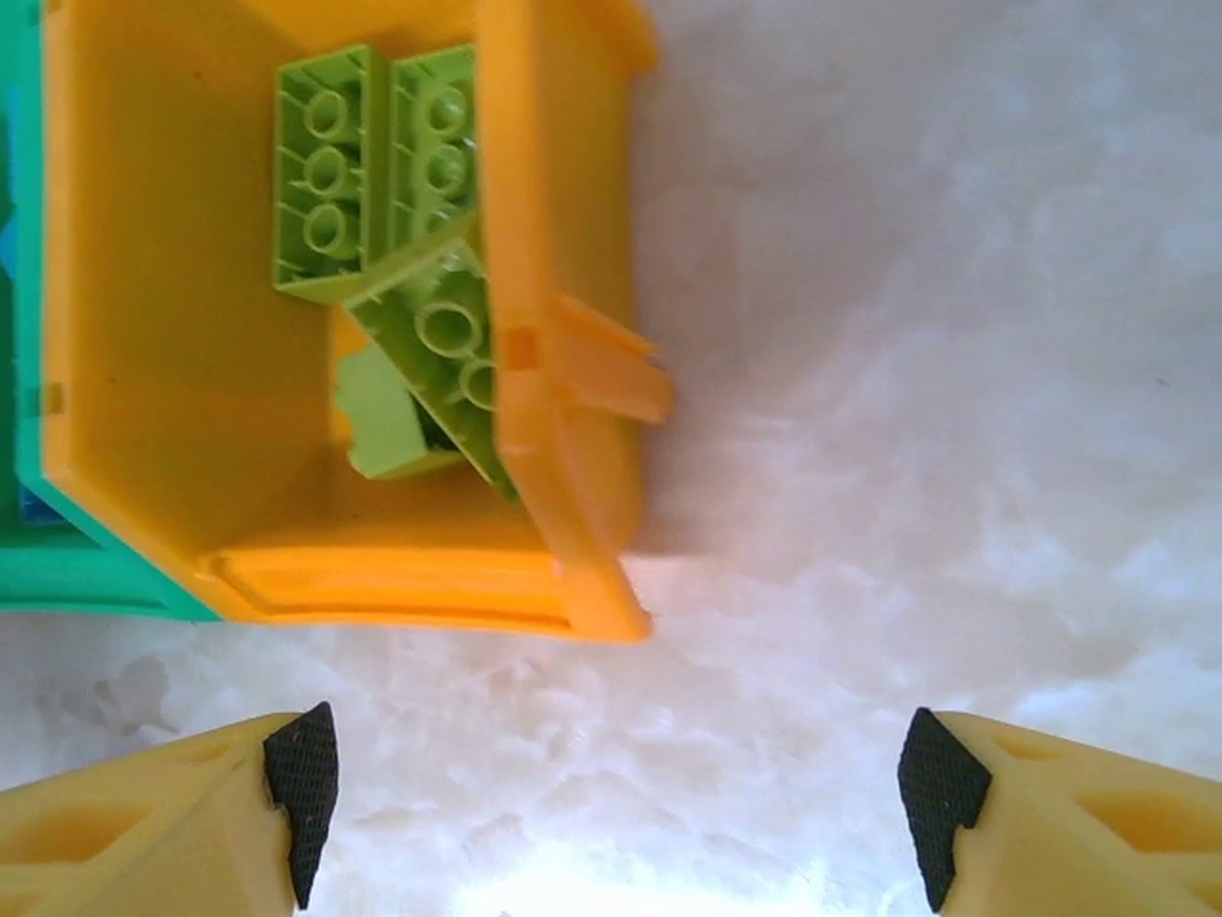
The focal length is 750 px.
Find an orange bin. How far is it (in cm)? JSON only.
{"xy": [193, 428], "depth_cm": 18.3}
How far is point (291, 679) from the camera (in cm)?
23.9
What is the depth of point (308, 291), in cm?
20.9
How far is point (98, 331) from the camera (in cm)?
16.3
